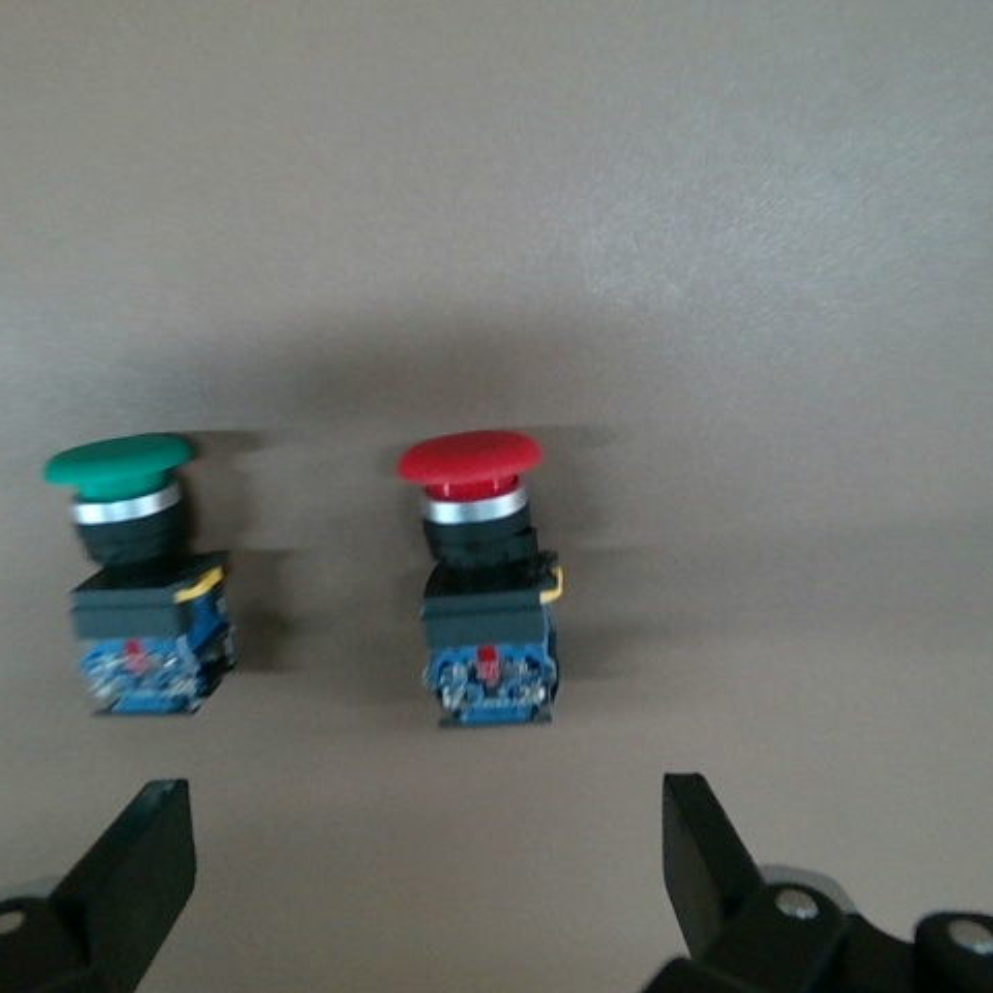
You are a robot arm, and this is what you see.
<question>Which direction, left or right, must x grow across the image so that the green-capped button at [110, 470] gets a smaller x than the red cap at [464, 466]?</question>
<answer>right</answer>
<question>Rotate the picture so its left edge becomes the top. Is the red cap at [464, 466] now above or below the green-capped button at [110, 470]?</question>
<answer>below</answer>
